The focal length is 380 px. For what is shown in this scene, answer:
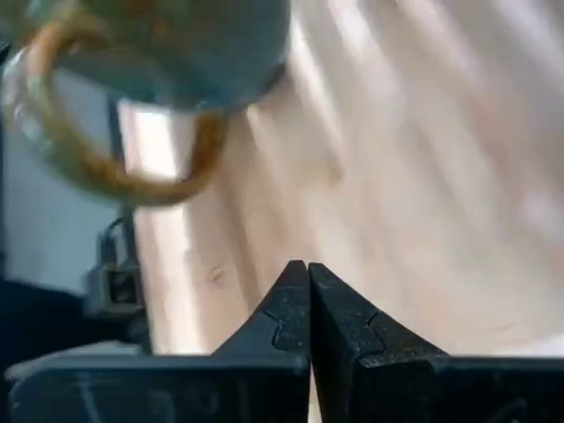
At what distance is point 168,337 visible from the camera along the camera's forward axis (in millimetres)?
371

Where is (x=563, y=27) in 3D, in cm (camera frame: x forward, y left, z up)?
(27.1, -19.7, 12.9)

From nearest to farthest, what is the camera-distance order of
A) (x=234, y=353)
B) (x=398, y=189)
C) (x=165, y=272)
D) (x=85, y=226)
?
(x=234, y=353), (x=398, y=189), (x=165, y=272), (x=85, y=226)

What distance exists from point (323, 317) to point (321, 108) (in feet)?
1.045

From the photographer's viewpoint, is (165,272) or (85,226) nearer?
(165,272)

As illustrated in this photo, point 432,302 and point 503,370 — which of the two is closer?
point 503,370

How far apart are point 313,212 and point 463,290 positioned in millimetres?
137

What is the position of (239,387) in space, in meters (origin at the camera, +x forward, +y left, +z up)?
(0.034, 0.004, -0.016)

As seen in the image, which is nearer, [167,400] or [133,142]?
[167,400]

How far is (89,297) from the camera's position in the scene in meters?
0.358

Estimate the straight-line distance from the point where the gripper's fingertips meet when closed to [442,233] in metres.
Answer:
0.221

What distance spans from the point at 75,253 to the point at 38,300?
0.741 metres

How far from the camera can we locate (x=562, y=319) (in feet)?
0.825

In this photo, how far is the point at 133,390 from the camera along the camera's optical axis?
0.034 meters

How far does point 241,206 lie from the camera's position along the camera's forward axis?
1.246 ft

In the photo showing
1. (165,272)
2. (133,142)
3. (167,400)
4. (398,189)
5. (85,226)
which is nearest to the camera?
(167,400)

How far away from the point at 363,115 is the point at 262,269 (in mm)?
169

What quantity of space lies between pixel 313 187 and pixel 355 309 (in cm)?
28.2

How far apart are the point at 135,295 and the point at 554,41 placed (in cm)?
41.6

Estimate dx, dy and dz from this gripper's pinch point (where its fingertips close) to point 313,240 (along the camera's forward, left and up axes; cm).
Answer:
(23.0, -2.0, -0.6)

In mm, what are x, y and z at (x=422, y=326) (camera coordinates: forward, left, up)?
(283, -104, -85)

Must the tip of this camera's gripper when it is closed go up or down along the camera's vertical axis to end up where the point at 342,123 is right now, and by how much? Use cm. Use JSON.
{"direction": "up", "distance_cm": 10.1}

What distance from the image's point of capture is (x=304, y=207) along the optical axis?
0.352m

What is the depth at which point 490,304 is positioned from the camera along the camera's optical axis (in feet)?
0.886

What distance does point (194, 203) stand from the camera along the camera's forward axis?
0.405m

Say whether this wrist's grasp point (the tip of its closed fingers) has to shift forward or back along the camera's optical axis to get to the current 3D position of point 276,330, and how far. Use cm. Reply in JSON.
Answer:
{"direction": "back", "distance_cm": 4.3}

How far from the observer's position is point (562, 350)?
246 millimetres
